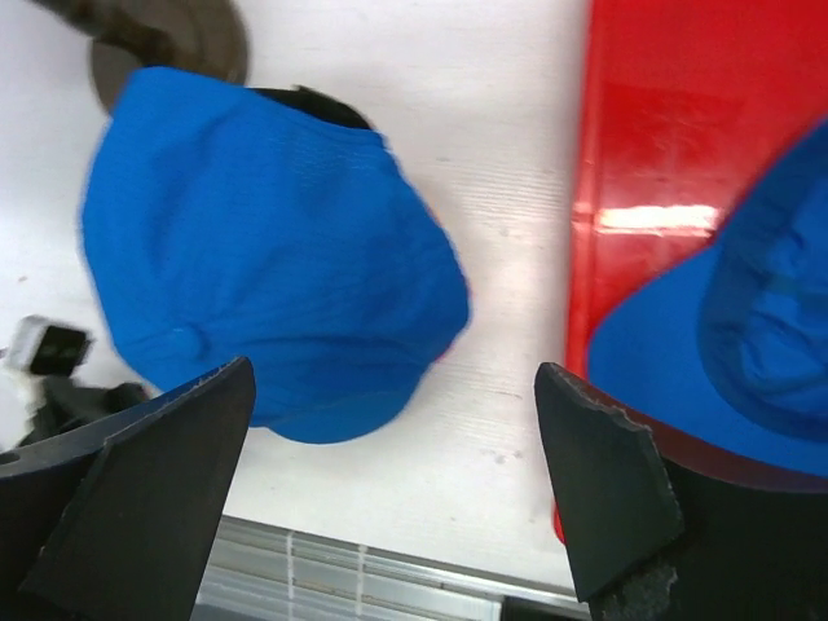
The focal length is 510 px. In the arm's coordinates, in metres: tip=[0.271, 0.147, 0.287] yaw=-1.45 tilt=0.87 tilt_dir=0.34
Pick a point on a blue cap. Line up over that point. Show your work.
Blue cap: at (256, 229)
Spot straight below the gripper: (491, 323)
Offset right in the picture ≈ -0.067 m
Offset up in the picture ≈ 0.048 m
Picture right, in the arm's axes = (cos(yaw), sin(yaw)) = (cos(-1.45), sin(-1.45)) = (0.121, -0.993)
Picture up, in the arm's axes = (-sin(yaw), cos(yaw)) = (0.993, 0.121)
Move = offset right × picture right + offset up × picture up = -0.067 × (0.121, -0.993) + 0.048 × (0.993, 0.121) = (0.040, 0.072) m
New position = tip + move = (0.271, 0.147) + (0.040, 0.072) = (0.311, 0.219) m
Distance to move = √(0.040² + 0.072²) = 0.082 m
Lined up before moving (within 0.02 m)? 0.082 ≥ 0.02, so no
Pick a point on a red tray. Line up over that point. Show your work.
Red tray: at (703, 87)
Spot straight below the gripper: (491, 323)
Offset right in the picture ≈ 0.151 m
Offset up in the picture ≈ 0.175 m
Picture right, in the arm's axes = (cos(yaw), sin(yaw)) = (cos(-1.45), sin(-1.45)) = (0.121, -0.993)
Picture up, in the arm's axes = (-sin(yaw), cos(yaw)) = (0.993, 0.121)
Move = offset right × picture right + offset up × picture up = 0.151 × (0.121, -0.993) + 0.175 × (0.993, 0.121) = (0.192, -0.129) m
New position = tip + move = (0.271, 0.147) + (0.192, -0.129) = (0.463, 0.018) m
Distance to move = √(0.192² + (-0.129)²) = 0.231 m
Lined up before moving (within 0.02 m)? 0.231 ≥ 0.02, so no
